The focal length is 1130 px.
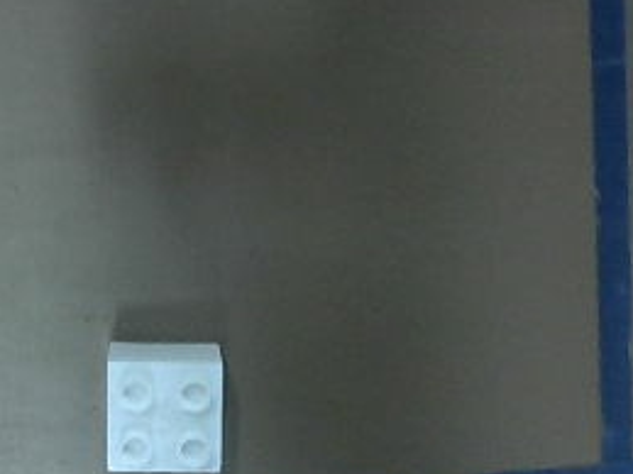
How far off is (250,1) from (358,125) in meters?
0.046

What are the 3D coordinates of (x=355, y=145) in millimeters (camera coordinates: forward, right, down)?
(322, 11, -26)

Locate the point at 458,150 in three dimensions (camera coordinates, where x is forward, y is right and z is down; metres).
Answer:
(0.327, 0.039, -0.024)

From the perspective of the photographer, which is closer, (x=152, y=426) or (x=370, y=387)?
(x=152, y=426)

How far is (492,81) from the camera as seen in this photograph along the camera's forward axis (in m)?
0.325

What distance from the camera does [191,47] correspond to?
0.310 m

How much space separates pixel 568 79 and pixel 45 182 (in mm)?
149

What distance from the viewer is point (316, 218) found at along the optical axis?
0.325m

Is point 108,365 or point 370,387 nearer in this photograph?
point 108,365

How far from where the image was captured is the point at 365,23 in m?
0.316

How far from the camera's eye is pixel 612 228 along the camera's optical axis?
338 mm

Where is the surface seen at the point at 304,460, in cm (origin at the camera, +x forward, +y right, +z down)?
(33.8, -0.4, 6.6)

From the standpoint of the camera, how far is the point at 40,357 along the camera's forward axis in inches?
12.61

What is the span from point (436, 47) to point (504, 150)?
35 mm

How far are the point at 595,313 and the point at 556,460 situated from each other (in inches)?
1.79

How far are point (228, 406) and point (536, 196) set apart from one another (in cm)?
10.6

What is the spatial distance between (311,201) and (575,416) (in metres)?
0.102

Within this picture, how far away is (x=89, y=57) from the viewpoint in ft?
1.006

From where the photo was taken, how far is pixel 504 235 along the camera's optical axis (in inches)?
13.13

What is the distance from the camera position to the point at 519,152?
33.0 centimetres
